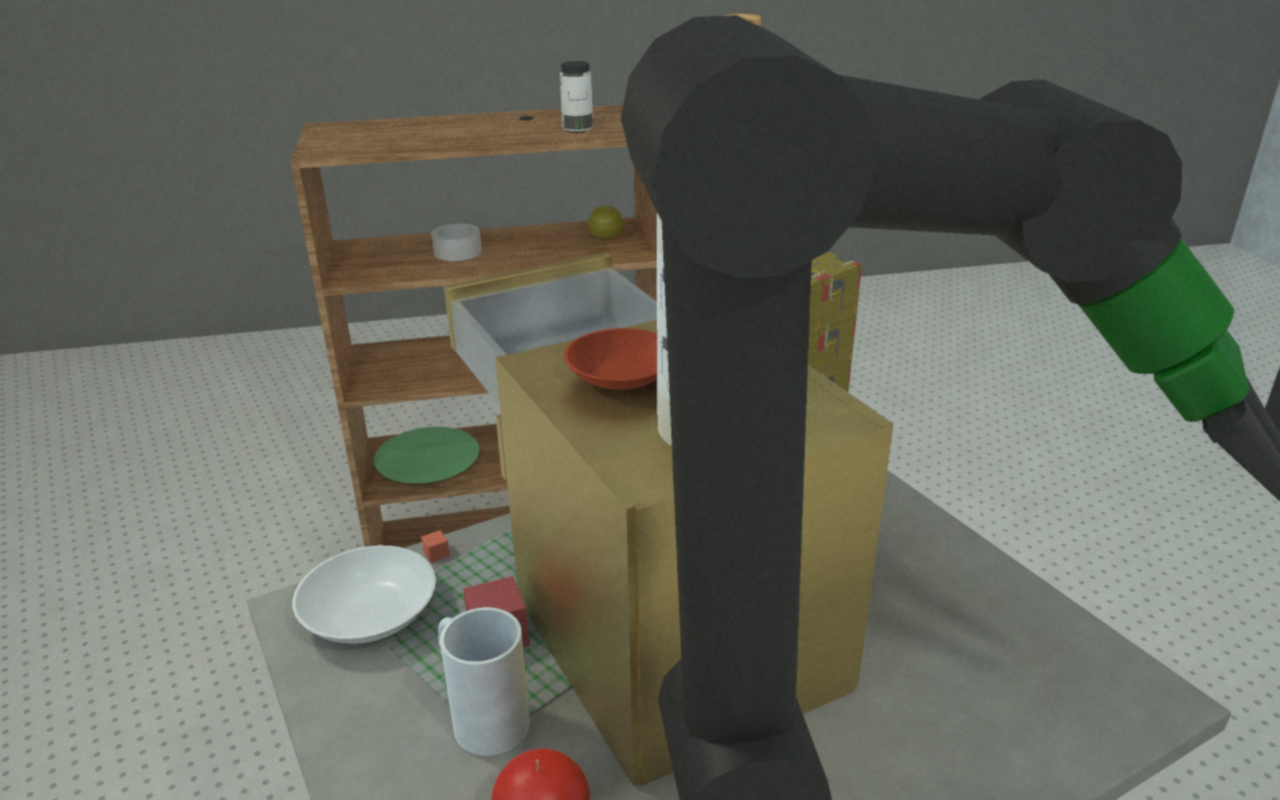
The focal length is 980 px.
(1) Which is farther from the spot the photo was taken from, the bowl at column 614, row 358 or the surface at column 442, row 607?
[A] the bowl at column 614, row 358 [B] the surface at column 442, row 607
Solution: [B] the surface at column 442, row 607
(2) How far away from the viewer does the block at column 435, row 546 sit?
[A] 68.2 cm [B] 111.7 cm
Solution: [B] 111.7 cm
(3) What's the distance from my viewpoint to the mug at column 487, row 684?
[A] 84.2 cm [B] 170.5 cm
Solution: [A] 84.2 cm
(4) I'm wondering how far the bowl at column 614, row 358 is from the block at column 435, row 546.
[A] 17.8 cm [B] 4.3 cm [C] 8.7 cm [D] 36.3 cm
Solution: [D] 36.3 cm
